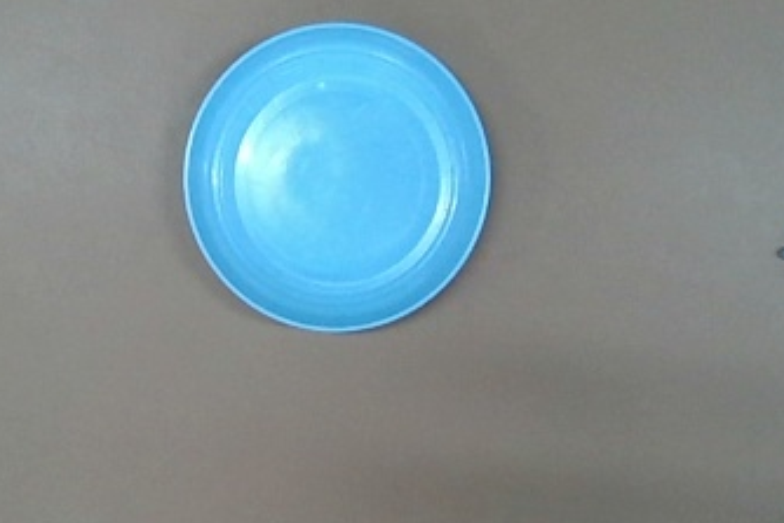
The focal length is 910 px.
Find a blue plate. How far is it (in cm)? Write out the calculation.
Location: (336, 174)
Edges: (229, 68), (445, 284)
Span in the image = √((445 − 229)² + (284 − 68)²) = 305 px
Real span ≈ 19.9 cm
Depth = focal length × real span ÷ span in the image = 910 × 19.9 ÷ 305 = 59.4 cm
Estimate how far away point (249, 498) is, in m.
0.64
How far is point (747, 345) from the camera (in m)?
0.62
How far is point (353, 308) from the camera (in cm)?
60.8
